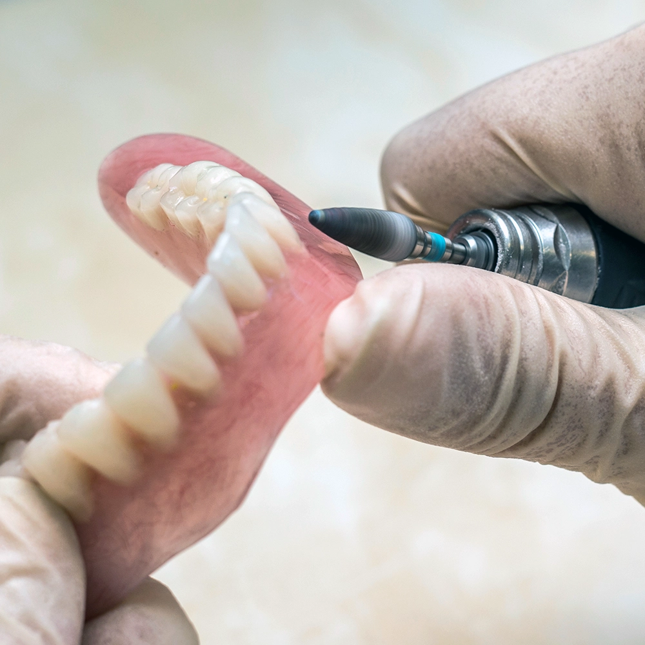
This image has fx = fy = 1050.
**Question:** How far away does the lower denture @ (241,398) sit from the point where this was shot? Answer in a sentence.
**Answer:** Measured from the camera, the lower denture @ (241,398) is 11.7 centimeters away.

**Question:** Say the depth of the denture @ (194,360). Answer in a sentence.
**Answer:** The denture @ (194,360) appears at a camera distance of 11.1 centimeters.

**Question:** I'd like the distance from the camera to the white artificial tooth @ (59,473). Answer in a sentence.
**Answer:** The distance between the lens and the white artificial tooth @ (59,473) is 12.0 centimeters.

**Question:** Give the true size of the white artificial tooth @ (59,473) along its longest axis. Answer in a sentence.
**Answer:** Measured end to end, the white artificial tooth @ (59,473) is approximately 1.1 centimeters.

